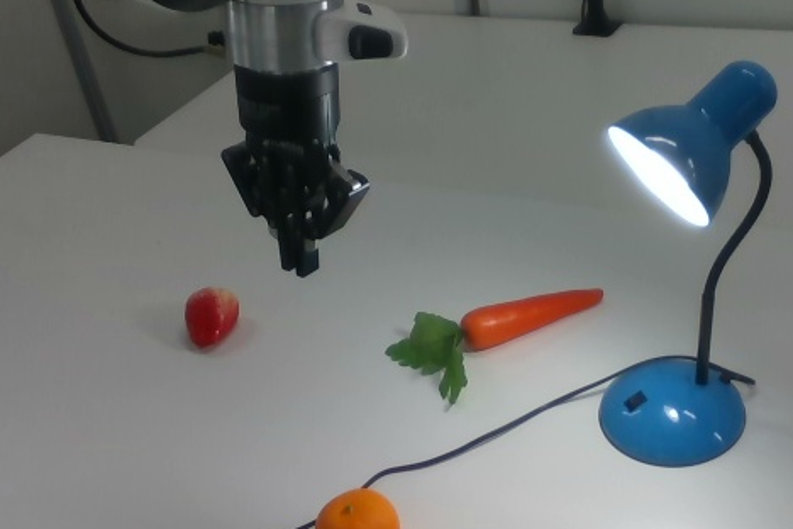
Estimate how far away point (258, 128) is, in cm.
74.4
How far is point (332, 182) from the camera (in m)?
0.771
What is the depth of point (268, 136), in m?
0.743
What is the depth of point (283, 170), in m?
0.773
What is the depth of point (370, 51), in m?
0.731
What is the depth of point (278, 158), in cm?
78.3
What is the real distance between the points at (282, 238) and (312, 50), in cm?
17.3
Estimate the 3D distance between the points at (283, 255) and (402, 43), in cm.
20.5
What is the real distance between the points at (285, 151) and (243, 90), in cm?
6.0
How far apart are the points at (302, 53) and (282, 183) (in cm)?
12.2
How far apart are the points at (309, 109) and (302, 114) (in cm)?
0.6
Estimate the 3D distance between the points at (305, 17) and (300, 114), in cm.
7.2
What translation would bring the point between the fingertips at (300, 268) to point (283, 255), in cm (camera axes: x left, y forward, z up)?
1.2, -1.2, 1.1
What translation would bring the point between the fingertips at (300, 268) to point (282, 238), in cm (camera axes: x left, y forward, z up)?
1.2, -1.9, 2.5
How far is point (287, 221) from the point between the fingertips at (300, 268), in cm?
4.3
